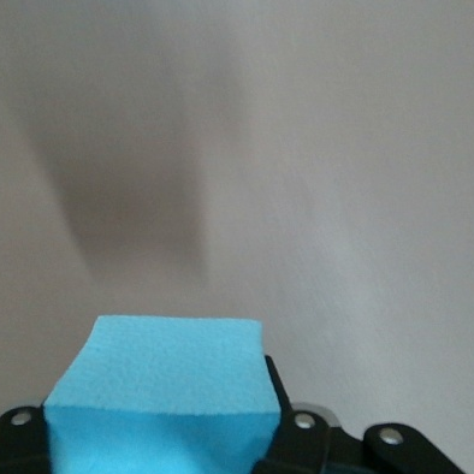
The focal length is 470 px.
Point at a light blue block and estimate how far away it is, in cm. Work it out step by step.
Position in the image: (165, 410)
Edges: (45, 408), (278, 408)
Apparent size = 278 − 45 = 233 px
True size ≈ 5.9 cm
Depth = focal length × true size / apparent size = 470 × 5.9 / 233 = 11.9 cm
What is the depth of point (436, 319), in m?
0.26
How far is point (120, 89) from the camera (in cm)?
22.6
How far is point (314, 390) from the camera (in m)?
0.27
